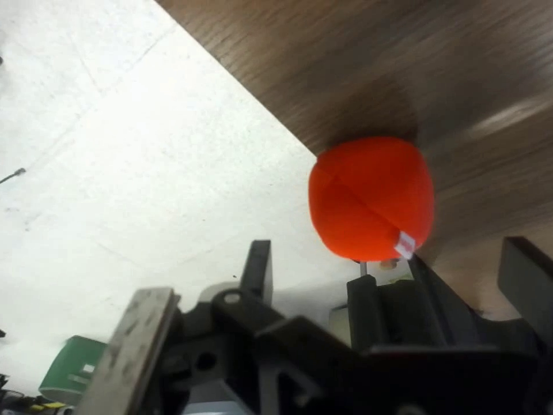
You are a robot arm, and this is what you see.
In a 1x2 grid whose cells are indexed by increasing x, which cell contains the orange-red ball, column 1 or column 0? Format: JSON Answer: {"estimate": "column 1"}
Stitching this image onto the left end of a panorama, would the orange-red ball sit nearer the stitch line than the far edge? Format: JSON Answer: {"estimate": "yes"}
